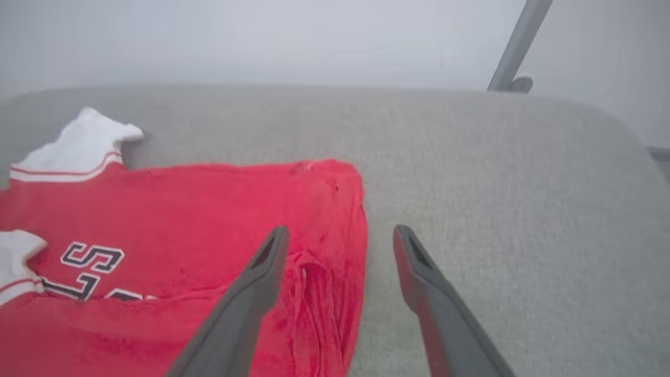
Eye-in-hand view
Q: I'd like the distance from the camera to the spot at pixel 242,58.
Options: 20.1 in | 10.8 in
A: 20.1 in
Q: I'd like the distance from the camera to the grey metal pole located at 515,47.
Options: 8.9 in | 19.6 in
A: 19.6 in
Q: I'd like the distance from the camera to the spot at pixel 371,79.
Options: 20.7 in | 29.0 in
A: 20.7 in
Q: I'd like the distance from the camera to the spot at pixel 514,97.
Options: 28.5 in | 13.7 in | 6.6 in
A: 13.7 in
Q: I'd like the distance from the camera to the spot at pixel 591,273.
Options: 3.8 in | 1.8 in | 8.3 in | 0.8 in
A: 8.3 in
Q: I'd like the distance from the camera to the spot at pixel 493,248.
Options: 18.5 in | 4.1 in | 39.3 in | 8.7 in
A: 8.7 in
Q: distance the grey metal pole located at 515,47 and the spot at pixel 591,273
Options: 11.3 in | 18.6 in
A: 18.6 in
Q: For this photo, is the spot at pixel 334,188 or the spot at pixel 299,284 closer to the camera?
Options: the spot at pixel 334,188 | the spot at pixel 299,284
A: the spot at pixel 299,284
